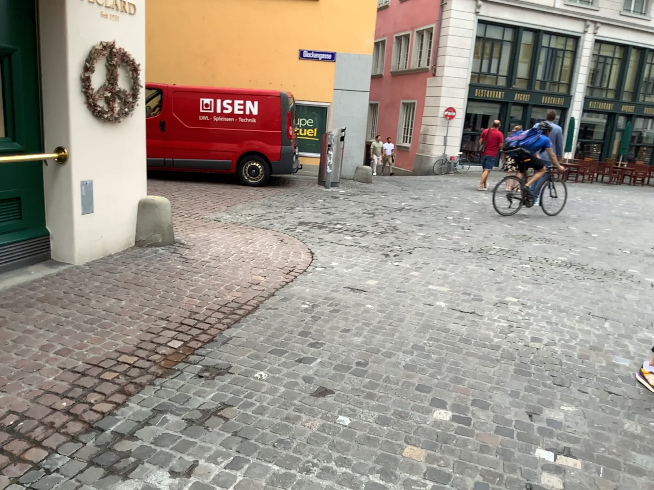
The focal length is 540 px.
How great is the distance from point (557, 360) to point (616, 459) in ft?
3.45

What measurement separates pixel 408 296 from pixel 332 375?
1622 millimetres

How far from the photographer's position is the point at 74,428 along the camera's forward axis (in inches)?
98.6

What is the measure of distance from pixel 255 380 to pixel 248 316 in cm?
100

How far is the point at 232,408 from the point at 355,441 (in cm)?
66

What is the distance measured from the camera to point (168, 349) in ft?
11.0

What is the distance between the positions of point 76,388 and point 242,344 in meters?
1.02

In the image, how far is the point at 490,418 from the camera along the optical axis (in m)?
2.73

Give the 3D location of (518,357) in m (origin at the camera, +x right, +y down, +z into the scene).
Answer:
(1.26, 0.72, 3.47)

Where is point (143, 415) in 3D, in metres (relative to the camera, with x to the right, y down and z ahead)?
(-0.87, 0.83, 2.63)

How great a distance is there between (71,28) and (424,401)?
3.91 meters

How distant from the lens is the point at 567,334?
3.91 metres

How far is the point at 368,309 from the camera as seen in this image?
4227 millimetres

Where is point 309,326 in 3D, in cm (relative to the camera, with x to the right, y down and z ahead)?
(-9, 58, 384)

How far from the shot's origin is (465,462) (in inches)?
93.3

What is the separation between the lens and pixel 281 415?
2.68 meters

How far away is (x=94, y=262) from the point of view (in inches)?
192

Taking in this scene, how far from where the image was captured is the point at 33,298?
3.95 m
